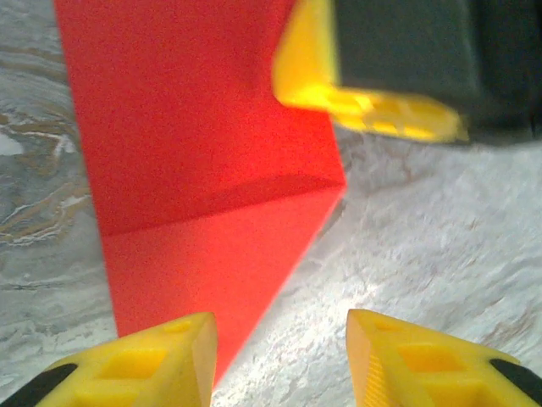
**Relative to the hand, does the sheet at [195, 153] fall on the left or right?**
left

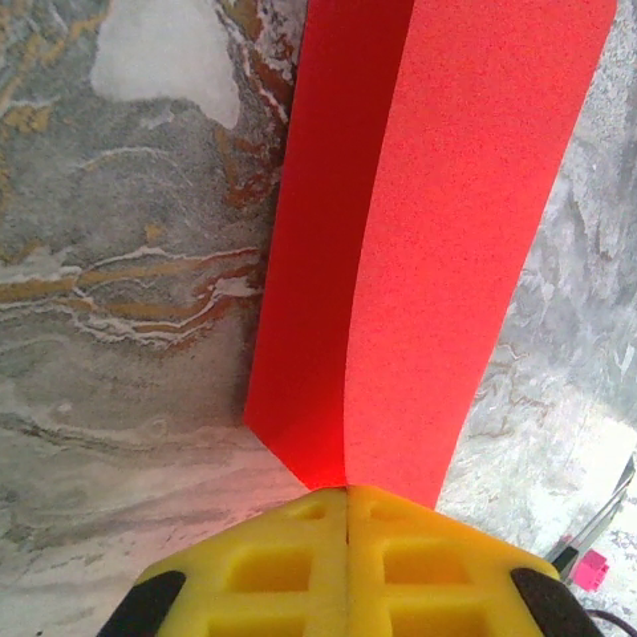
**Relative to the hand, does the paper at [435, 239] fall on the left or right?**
right

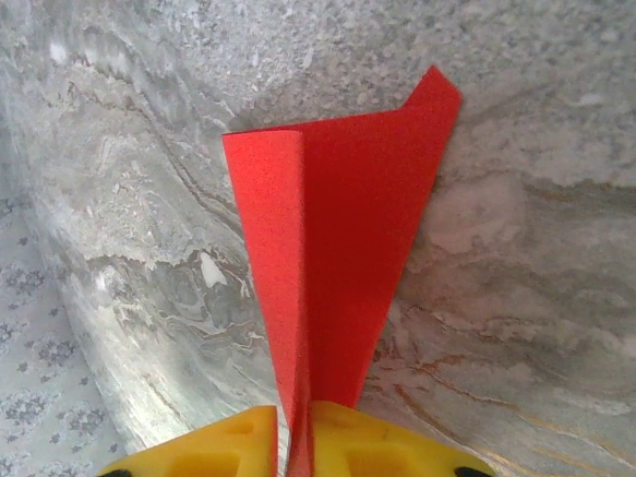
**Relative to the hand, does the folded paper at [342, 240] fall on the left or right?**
right

